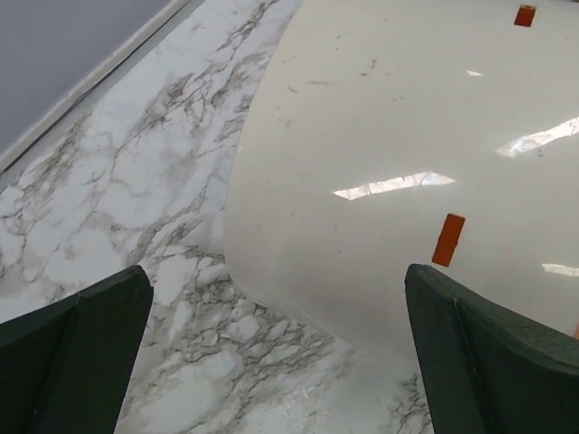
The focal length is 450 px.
> What is the depth value of the spot at pixel (456, 339)?
101 mm
> What is the depth value of the point at pixel (443, 134)?
188 mm
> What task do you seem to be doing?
Possibly approaching a marked glossy object
> Work out how far the spot at pixel (314, 122) is from the camera's viewpoint.
207 mm
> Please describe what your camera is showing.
Two dark gripper fingers are seen over a glossy off-white sheet-like object with small orange-red rectangles on it, lying on a grey-and-white marble-patterned surface.
> Identify whichever of the spot at pixel (517, 271) and the spot at pixel (272, 374) lies farther from the camera.
the spot at pixel (272, 374)
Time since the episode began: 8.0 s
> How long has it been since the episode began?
It has been 8.0 seconds since the episode began.
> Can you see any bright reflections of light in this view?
Yes, there are bright reflections of light in view.
